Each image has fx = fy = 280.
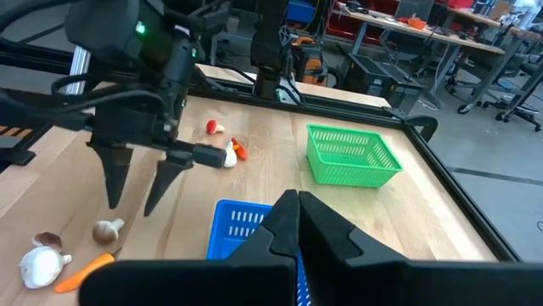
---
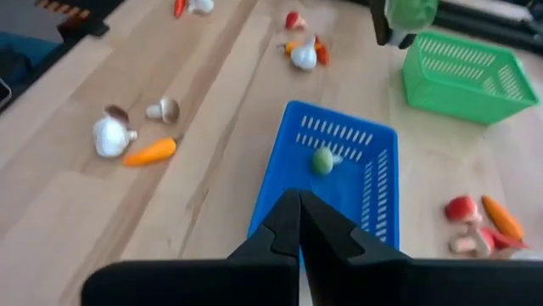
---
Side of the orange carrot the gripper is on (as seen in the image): left
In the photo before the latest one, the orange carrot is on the left.
